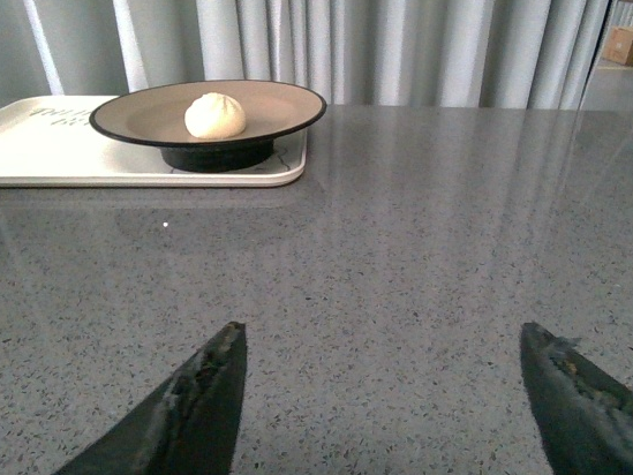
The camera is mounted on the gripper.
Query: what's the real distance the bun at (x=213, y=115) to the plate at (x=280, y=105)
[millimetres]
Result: roughly 100 millimeters
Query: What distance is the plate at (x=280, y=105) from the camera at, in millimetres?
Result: roughly 512 millimeters
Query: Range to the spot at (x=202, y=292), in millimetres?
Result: roughly 291 millimeters
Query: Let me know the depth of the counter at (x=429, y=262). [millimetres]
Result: roughly 316 millimeters
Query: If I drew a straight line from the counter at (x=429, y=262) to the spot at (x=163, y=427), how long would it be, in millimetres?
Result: roughly 268 millimeters
